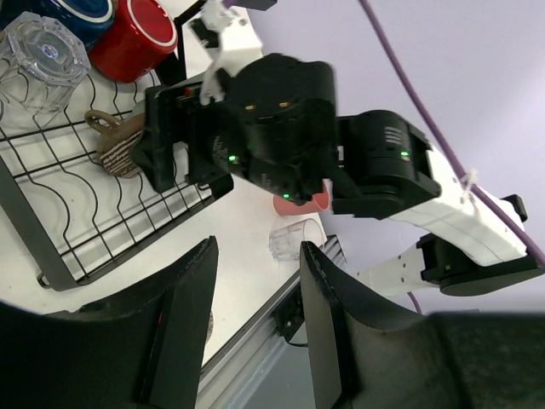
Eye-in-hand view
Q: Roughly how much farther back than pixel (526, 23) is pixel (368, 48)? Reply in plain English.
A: Relative to the camera, pixel (368, 48) is deeper than pixel (526, 23) by 14.7 centimetres.
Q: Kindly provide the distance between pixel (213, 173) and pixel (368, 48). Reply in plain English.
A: The actual distance between pixel (213, 173) and pixel (368, 48) is close to 64.2 centimetres.
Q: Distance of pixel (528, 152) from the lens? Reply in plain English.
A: The estimated depth of pixel (528, 152) from the camera is 69.7 centimetres.
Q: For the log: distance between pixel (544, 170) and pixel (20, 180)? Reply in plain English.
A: Pixel (544, 170) and pixel (20, 180) are 90.9 centimetres apart.
